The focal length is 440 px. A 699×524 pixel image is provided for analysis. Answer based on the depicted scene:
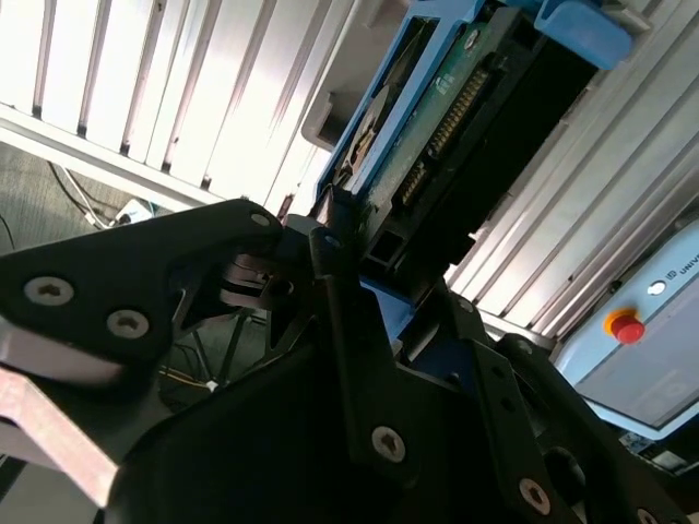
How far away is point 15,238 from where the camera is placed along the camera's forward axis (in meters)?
1.39

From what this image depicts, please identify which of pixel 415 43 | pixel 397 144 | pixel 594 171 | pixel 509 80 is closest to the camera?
pixel 509 80

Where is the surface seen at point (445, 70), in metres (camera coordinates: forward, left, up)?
(0.119, -0.027, 0.053)

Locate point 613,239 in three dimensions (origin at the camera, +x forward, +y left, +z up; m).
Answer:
(0.458, -0.283, 0.022)

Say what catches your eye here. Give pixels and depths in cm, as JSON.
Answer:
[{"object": "disk", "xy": [437, 138], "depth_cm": 10.7}]

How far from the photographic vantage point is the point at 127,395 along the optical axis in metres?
0.07

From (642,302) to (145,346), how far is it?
512mm

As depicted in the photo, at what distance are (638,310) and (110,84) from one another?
0.56 meters

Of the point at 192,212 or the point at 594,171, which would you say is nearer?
the point at 192,212

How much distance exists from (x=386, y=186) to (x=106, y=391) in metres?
0.09

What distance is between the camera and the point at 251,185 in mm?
428

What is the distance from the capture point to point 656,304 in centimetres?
44.9

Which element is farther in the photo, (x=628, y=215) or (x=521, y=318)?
(x=521, y=318)

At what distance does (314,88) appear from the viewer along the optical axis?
38.3 cm

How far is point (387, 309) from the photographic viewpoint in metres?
0.12

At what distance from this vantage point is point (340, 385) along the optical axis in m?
0.07

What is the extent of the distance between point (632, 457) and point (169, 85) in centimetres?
41.3

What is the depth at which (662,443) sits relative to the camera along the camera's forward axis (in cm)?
171.6
